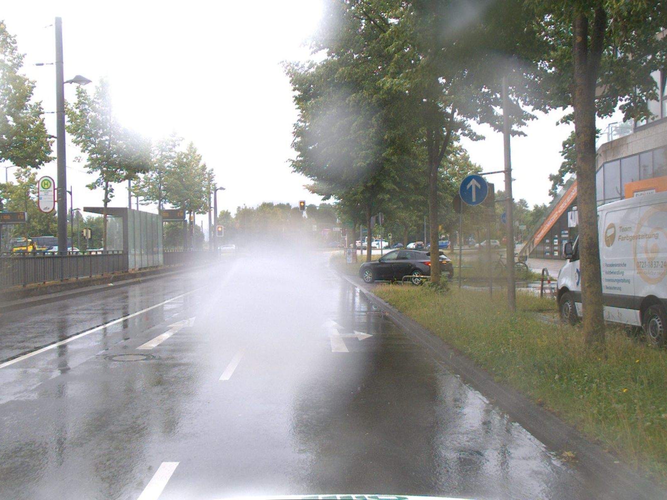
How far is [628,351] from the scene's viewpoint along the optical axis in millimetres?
8007

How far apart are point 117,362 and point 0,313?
7744 mm

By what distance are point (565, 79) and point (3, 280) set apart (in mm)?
14057

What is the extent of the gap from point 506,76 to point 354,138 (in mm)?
5442

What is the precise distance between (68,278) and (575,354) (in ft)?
58.6

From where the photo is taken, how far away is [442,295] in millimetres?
15529

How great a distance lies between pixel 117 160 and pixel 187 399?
2201 cm

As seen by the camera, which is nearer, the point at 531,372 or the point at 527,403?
the point at 527,403

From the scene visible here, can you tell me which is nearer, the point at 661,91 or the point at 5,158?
the point at 661,91

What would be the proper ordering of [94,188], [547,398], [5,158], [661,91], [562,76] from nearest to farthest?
[547,398]
[562,76]
[661,91]
[5,158]
[94,188]

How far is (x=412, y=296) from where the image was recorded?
61.6ft

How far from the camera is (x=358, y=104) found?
1531cm

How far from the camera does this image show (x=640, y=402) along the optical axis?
18.6ft

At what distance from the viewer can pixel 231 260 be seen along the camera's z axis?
64518 mm

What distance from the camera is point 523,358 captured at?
26.1 feet

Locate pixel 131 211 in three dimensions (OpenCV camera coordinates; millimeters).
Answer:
(-8948, -1619, 29532)

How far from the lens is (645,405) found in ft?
18.7

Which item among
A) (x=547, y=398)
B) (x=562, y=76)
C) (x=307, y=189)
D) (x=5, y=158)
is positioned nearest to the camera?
(x=547, y=398)

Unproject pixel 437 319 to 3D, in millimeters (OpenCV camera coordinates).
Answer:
(2022, 1291, 13168)

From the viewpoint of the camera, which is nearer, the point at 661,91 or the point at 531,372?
the point at 531,372

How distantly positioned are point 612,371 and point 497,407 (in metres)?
1.43

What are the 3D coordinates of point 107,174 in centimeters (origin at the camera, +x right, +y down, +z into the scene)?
(-923, -293, 2727)

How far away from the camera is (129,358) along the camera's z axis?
9.58 m
